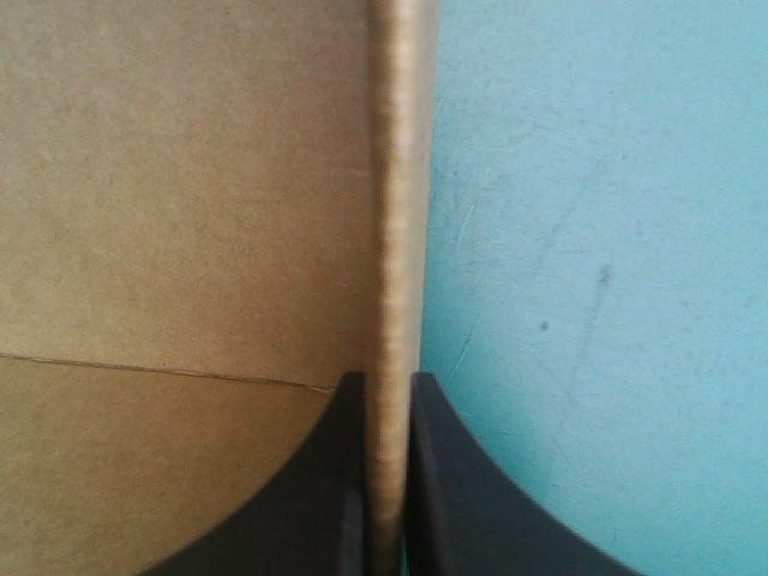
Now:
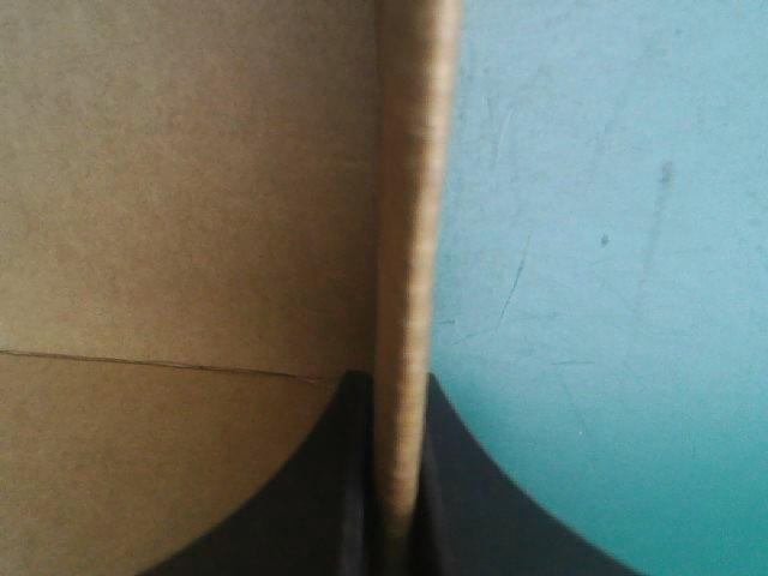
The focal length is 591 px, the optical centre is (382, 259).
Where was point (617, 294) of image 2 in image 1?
[552, 375]
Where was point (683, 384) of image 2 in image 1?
[608, 468]
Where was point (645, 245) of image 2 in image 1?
[581, 335]
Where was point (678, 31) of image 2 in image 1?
[624, 157]
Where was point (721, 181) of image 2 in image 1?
[656, 288]
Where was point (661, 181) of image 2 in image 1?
[600, 281]
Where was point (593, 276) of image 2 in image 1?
[532, 356]
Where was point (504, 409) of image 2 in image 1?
hidden
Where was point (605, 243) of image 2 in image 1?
[545, 328]
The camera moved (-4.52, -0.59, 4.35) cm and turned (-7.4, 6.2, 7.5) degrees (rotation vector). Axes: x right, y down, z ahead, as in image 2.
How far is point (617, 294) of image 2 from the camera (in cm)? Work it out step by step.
Match in image 1: (552, 375)
Lens distortion: small
Without the rotation = (552, 375) rotated by (7.4, -6.2, -7.5) degrees = (491, 277)
Disparity in x = 491 - 617 = -126 px
Pixels from centre = 491 - 382 = 109 px
Depth = (focal length * move right - pixels from centre * move ahead) / disparity = (591 * (-4.52) - 109 * 4.35) / (-126) = (-2671.32 - 474.15) / (-126) = -3145.47 / (-126) = 25.0 cm
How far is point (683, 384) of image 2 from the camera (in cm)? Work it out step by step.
Match in image 1: (608, 468)
Lens distortion: small
Without the rotation = (608, 468) rotated by (7.4, -6.2, -7.5) degrees = (550, 355)
Disparity in x = 550 - 683 = -133 px
Pixels from centre = 550 - 382 = 168 px
Depth = (focal length * move right - pixels from centre * move ahead) / disparity = (591 * (-4.52) - 168 * 4.35) / (-133) = (-2671.32 - 730.8) / (-133) = -3402.12 / (-133) = 25.6 cm
